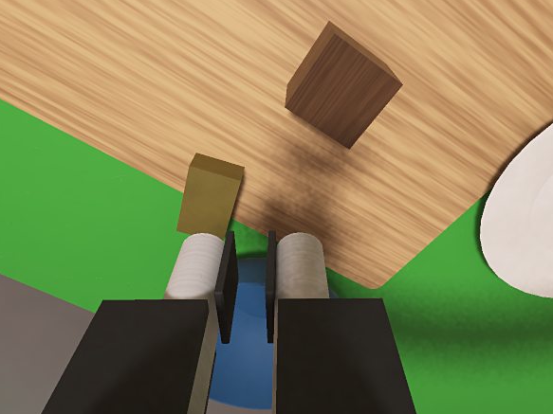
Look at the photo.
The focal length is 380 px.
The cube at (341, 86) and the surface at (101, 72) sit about 19 centimeters from each other.
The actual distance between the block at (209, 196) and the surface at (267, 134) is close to 7 centimeters.
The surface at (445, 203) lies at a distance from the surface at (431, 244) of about 5 centimeters.
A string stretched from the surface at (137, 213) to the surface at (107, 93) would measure 12 centimeters.
